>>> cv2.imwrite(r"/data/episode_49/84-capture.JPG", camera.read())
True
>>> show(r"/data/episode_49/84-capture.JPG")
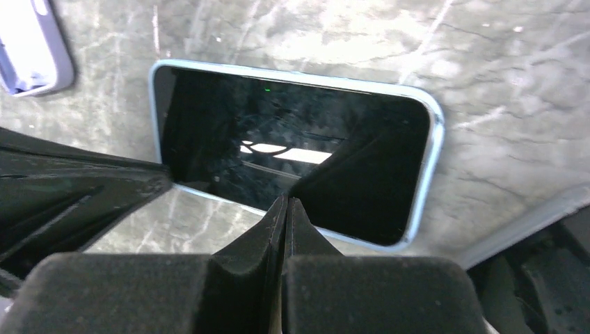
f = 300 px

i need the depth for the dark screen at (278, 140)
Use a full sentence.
The dark screen at (278, 140) lies at roughly 14.8 cm from the camera.
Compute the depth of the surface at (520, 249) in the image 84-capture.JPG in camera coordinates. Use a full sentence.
The distance from the camera to the surface at (520, 249) in the image 84-capture.JPG is 11.7 cm.
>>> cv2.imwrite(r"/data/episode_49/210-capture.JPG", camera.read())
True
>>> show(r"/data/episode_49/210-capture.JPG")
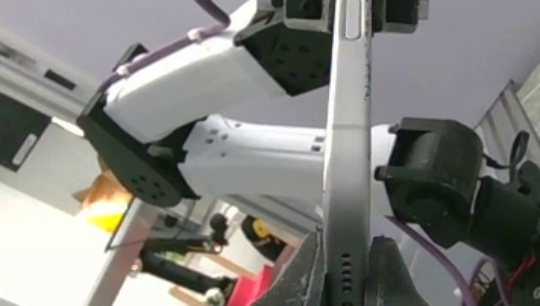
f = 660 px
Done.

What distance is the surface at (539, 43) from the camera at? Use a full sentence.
The picture puts the surface at (539, 43) at a depth of 75.8 cm.
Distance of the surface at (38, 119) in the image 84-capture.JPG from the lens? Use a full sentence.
The camera sees the surface at (38, 119) in the image 84-capture.JPG at a depth of 24.5 cm.
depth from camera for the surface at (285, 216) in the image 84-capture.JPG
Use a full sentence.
The picture puts the surface at (285, 216) in the image 84-capture.JPG at a depth of 11.5 cm.
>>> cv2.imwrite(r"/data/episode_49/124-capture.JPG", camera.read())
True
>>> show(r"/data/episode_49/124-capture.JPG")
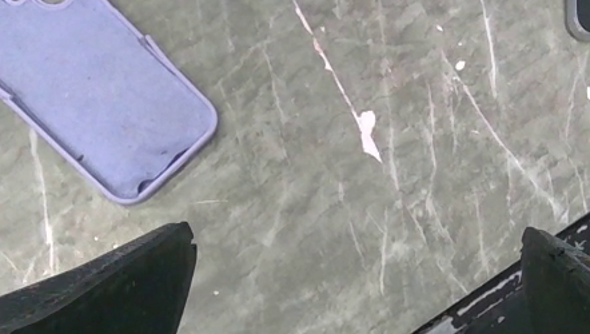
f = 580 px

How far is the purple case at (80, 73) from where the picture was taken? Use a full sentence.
The depth at the purple case at (80, 73) is 33.6 cm.
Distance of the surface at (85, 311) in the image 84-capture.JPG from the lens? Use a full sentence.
The camera is separated from the surface at (85, 311) in the image 84-capture.JPG by 3.0 cm.
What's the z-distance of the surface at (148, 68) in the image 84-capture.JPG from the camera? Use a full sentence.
The camera sees the surface at (148, 68) in the image 84-capture.JPG at a depth of 18.1 cm.
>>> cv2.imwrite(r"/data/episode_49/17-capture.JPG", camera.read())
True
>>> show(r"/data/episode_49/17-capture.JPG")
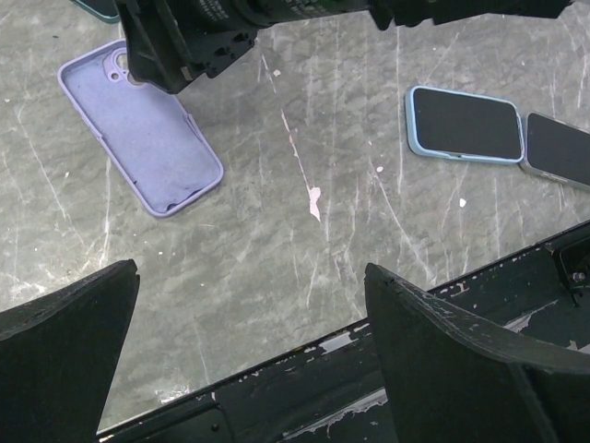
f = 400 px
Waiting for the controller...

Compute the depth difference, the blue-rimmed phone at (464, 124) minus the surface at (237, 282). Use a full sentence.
In this image, the blue-rimmed phone at (464, 124) is behind the surface at (237, 282) by roughly 10.5 cm.
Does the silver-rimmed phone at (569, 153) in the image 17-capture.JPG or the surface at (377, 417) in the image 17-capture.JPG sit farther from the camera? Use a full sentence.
Depth comparison of the silver-rimmed phone at (569, 153) in the image 17-capture.JPG and the surface at (377, 417) in the image 17-capture.JPG: the farther is the silver-rimmed phone at (569, 153) in the image 17-capture.JPG.
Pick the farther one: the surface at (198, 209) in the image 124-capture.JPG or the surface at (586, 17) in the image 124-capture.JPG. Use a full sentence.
In terms of distance to the camera, between the surface at (198, 209) in the image 124-capture.JPG and the surface at (586, 17) in the image 124-capture.JPG the larger belongs to the surface at (586, 17) in the image 124-capture.JPG.
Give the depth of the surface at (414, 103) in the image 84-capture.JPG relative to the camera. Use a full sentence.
The depth of the surface at (414, 103) in the image 84-capture.JPG is 11.8 cm.
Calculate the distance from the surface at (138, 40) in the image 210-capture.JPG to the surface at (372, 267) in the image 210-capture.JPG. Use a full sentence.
distance from the surface at (138, 40) in the image 210-capture.JPG to the surface at (372, 267) in the image 210-capture.JPG is roughly 80.4 cm
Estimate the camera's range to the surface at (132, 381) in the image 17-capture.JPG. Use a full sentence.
Looking through the camera, the surface at (132, 381) in the image 17-capture.JPG is about 30.6 cm away.
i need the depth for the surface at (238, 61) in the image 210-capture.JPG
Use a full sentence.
The surface at (238, 61) in the image 210-capture.JPG is at a depth of 46.5 cm.
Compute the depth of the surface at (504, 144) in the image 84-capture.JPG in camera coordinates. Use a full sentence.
Seen from the camera, the surface at (504, 144) in the image 84-capture.JPG lies at a depth of 11.9 cm.
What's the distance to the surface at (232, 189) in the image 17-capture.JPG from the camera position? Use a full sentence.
In camera coordinates, the surface at (232, 189) in the image 17-capture.JPG has a depth of 36.0 cm.
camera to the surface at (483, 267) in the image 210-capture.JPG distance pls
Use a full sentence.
Relative to the camera, the surface at (483, 267) in the image 210-capture.JPG sits at a depth of 61.8 cm.
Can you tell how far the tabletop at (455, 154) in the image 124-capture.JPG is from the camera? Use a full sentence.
The estimated depth of the tabletop at (455, 154) in the image 124-capture.JPG from the camera is 37.2 cm.
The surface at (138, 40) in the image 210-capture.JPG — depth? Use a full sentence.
The estimated depth of the surface at (138, 40) in the image 210-capture.JPG from the camera is 88.1 cm.
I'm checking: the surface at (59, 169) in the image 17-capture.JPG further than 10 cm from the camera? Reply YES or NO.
YES
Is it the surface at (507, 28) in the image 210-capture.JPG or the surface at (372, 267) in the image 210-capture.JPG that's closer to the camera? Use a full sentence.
Out of the surface at (507, 28) in the image 210-capture.JPG and the surface at (372, 267) in the image 210-capture.JPG, closest to the camera is the surface at (372, 267) in the image 210-capture.JPG.
